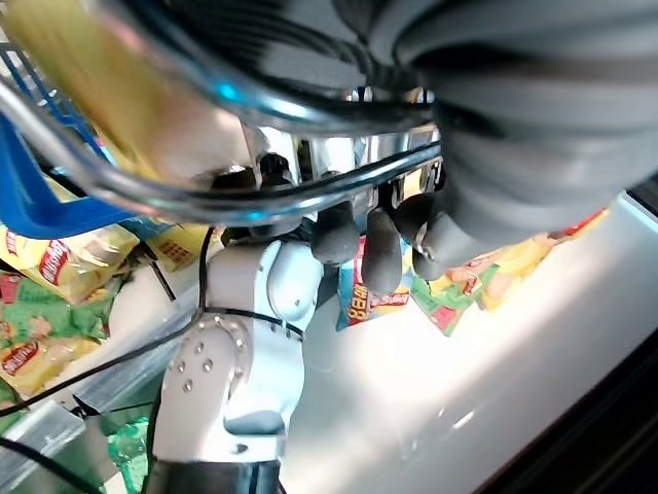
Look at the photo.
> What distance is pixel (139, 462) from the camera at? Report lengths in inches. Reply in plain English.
Pixel (139, 462) sits 17.0 in from the camera.
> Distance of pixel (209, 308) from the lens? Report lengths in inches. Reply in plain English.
In this image, the depth of pixel (209, 308) is roughly 7.1 in.
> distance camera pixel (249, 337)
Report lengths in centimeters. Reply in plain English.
Looking through the camera, pixel (249, 337) is about 16.5 cm away.
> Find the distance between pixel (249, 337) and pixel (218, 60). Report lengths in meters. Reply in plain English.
Between pixel (249, 337) and pixel (218, 60), the distance is 0.124 m.
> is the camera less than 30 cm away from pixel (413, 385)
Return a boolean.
false
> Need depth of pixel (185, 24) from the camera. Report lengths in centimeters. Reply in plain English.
The z-distance from the camera to pixel (185, 24) is 7.0 cm.
